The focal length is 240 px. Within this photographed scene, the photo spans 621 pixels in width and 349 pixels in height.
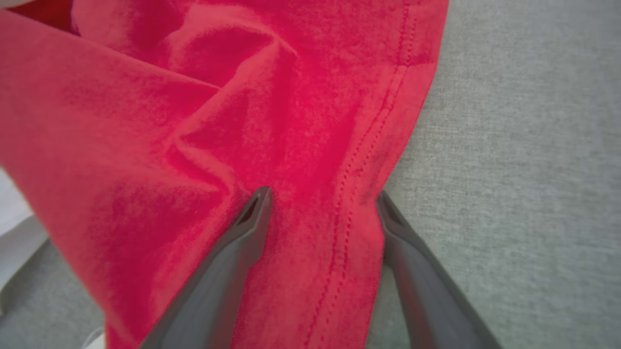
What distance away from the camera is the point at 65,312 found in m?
0.094

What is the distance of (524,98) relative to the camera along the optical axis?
0.093 metres

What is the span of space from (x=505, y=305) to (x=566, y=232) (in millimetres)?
31

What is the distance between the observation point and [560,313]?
0.210ft

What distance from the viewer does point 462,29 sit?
11.4 centimetres

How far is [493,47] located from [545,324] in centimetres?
10.9

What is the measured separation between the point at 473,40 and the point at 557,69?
3.6cm

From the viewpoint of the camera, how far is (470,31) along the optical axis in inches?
4.43

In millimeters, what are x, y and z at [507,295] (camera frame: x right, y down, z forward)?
(58, 36, 69)

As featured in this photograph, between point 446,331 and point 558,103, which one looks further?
point 558,103

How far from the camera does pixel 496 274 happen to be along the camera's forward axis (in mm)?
71

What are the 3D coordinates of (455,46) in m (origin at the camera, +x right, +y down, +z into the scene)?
(0.068, -0.060, 0.111)

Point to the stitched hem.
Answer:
(340,217)

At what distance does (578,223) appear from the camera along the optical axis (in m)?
0.072

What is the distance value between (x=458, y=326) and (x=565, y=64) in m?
0.116

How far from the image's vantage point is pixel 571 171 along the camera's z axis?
0.079 metres
